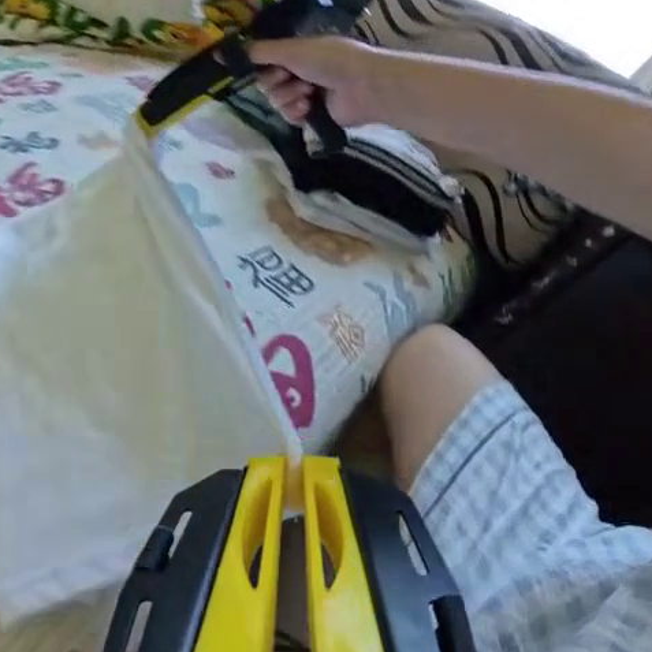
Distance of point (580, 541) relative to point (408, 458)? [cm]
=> 22.7
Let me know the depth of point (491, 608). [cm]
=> 22.0
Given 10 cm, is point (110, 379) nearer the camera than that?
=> No
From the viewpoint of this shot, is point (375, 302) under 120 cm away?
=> Yes
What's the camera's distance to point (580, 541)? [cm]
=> 25.5
